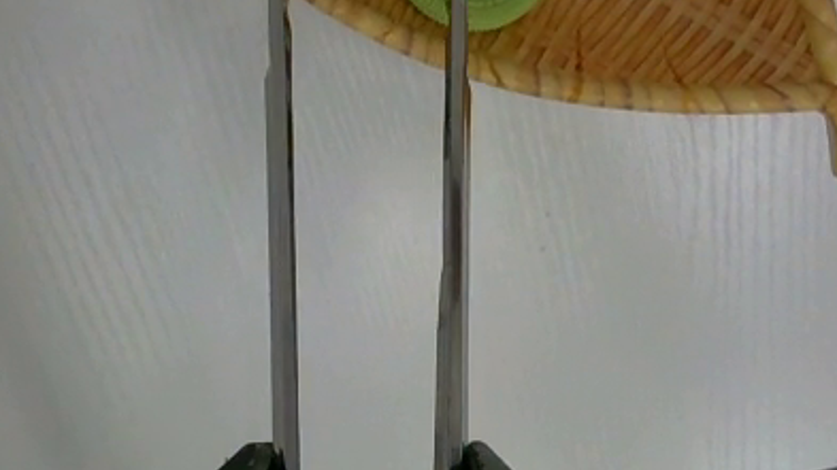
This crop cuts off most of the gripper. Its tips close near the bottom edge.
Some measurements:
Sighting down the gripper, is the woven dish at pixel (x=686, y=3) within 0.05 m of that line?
No

